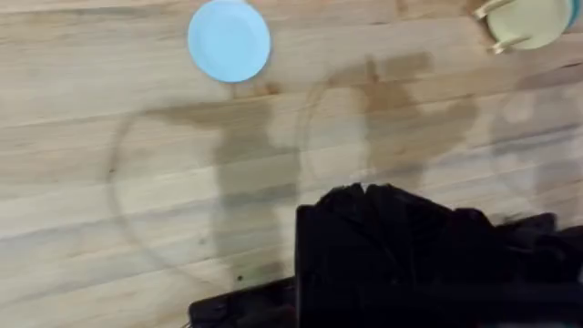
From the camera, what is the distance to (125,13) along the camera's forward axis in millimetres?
443

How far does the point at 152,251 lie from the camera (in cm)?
48.0

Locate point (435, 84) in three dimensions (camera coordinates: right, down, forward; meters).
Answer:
(0.250, -0.141, 0.564)

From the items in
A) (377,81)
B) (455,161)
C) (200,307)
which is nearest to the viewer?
(200,307)

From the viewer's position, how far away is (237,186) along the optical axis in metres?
0.501

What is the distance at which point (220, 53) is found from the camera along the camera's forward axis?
1.552 feet

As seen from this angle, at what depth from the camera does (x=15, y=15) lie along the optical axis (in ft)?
1.363

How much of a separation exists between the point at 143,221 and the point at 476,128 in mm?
576

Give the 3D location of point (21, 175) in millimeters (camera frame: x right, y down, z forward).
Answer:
(-348, 10, 432)

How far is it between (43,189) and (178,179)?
0.170m

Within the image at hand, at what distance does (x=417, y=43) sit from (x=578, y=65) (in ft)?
1.149

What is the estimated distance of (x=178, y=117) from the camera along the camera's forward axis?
471mm

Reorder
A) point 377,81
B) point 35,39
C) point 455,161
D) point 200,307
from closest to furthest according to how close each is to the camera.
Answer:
point 35,39 → point 200,307 → point 377,81 → point 455,161

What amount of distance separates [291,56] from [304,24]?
0.053m

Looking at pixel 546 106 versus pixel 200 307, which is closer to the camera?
pixel 200 307

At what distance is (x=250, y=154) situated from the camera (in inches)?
19.71

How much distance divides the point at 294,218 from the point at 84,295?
1.041 feet

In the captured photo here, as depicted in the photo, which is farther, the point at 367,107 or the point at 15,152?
the point at 367,107

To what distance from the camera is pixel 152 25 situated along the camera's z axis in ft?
1.485

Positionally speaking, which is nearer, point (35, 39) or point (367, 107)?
point (35, 39)

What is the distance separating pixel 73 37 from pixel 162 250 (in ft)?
1.015

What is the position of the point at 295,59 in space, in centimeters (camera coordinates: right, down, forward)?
(1.0, -16.3, 50.3)

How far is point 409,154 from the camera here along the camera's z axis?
566 millimetres
